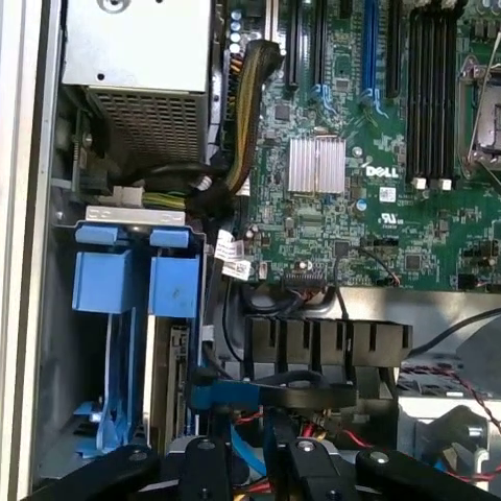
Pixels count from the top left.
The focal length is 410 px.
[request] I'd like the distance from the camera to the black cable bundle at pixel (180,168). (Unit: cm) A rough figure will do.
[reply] about 24 cm
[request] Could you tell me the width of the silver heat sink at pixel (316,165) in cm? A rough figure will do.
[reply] about 4 cm
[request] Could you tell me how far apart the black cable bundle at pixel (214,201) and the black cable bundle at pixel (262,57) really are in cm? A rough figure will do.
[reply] about 9 cm
